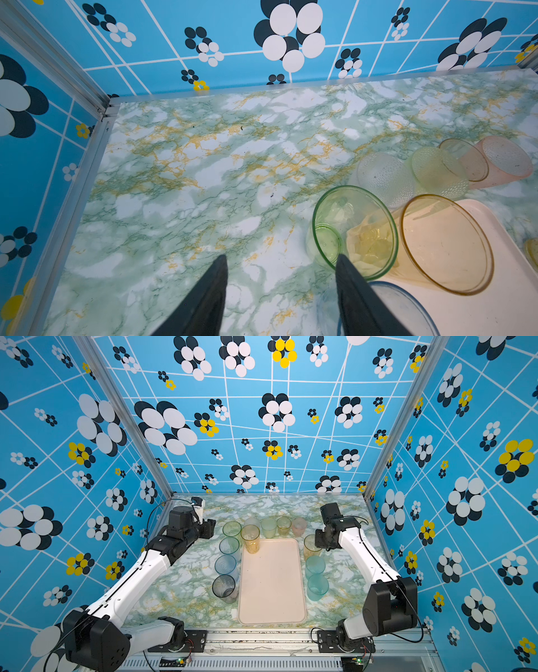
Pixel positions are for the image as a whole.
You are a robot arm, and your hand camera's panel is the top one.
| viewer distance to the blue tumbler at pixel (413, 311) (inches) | 6 |
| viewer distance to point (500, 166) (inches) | 12 |
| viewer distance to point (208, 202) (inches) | 13 |
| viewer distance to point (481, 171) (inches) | 12 |
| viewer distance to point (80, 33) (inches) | 14 |
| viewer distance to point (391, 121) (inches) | 17 |
